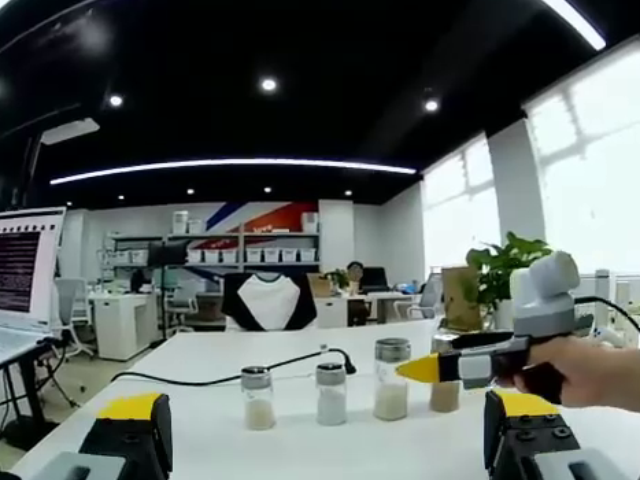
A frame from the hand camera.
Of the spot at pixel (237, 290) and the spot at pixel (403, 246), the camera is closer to the spot at pixel (237, 290).
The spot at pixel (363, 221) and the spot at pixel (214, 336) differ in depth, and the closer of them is the spot at pixel (214, 336).
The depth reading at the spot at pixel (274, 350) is 82 cm.
